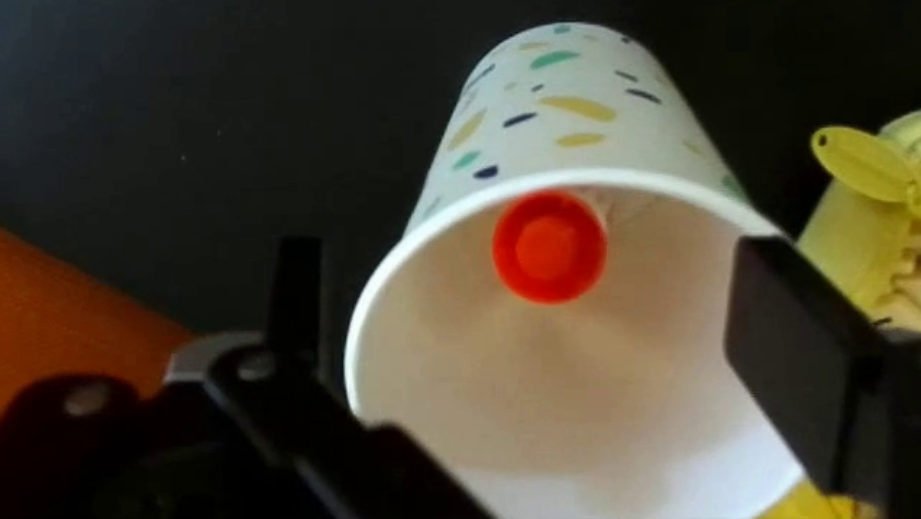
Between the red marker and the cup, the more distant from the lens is the cup.
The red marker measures 1.8 centimetres across.
